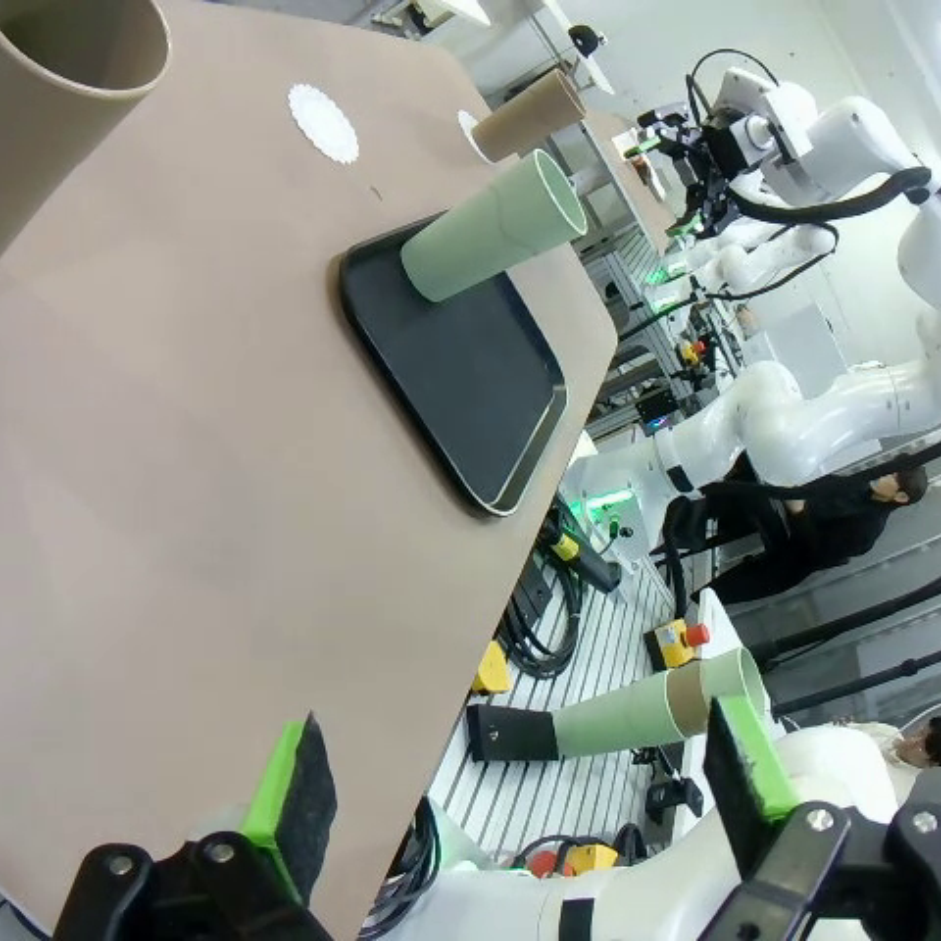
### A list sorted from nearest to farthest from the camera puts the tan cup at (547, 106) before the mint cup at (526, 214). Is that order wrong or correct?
Wrong

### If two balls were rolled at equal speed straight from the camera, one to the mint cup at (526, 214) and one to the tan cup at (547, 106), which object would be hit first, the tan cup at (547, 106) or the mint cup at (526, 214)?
The mint cup

